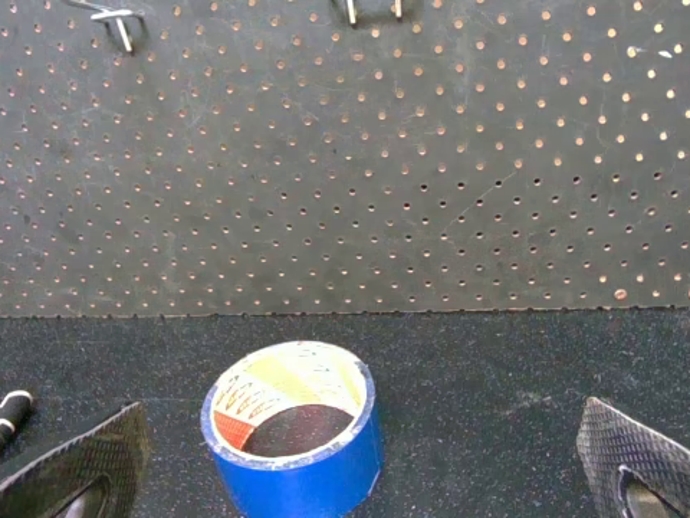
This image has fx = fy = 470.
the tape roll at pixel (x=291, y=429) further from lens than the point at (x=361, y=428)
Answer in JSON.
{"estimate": true}

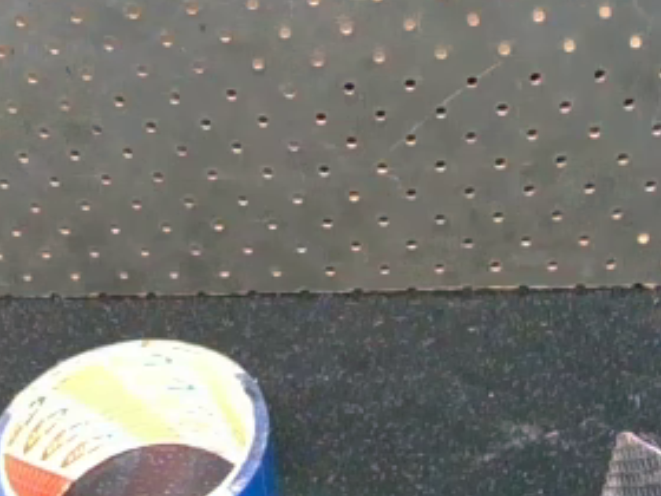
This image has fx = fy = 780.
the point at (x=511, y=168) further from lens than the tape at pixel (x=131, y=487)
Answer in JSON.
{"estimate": true}

